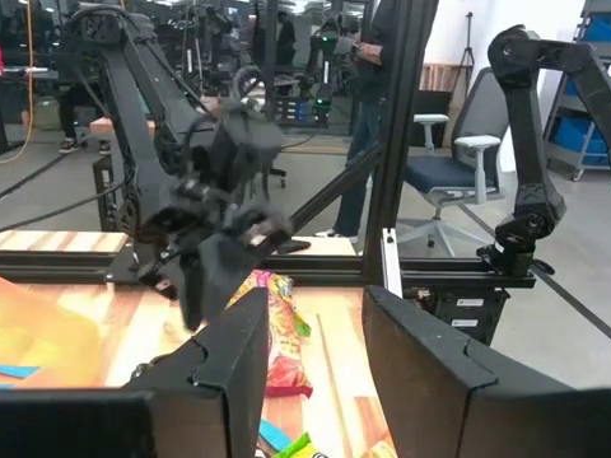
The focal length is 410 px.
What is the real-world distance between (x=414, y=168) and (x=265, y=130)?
7.461 feet

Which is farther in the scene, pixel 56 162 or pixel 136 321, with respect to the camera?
pixel 56 162

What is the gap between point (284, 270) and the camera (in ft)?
2.263

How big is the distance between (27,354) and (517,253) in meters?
0.739

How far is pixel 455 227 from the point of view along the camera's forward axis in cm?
272.3

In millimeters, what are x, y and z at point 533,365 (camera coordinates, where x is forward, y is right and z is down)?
(1843, 1001, 601)

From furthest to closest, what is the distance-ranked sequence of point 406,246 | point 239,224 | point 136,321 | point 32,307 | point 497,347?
point 406,246 → point 497,347 → point 136,321 → point 32,307 → point 239,224

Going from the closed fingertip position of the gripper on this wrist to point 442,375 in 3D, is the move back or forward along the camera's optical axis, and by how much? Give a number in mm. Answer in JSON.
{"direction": "back", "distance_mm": 44}

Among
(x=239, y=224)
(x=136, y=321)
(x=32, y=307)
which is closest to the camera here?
(x=239, y=224)

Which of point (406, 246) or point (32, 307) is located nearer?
point (32, 307)

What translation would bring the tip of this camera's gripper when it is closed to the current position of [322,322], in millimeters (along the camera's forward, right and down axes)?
(486, 20, 115)

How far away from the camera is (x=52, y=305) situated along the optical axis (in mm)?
481

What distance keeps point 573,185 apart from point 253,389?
5.212m

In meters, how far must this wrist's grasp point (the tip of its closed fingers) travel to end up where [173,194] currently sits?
0.327

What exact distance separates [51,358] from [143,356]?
0.353 ft

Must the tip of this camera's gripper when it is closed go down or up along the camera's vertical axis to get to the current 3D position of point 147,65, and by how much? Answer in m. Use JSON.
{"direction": "up", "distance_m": 0.224}

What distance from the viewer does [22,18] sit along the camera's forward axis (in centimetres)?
348.4

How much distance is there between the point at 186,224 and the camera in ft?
1.372

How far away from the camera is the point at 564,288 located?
8.173ft

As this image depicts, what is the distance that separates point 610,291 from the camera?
2.482 meters

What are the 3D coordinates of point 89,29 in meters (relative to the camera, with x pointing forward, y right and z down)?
(0.526, -0.285, -0.263)

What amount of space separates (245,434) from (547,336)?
2.359 m

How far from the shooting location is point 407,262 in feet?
2.438

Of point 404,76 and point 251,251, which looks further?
point 404,76

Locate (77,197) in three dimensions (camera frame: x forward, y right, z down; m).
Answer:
(2.924, -1.676, -0.229)

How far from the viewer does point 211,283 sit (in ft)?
1.277

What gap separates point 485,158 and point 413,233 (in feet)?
2.005
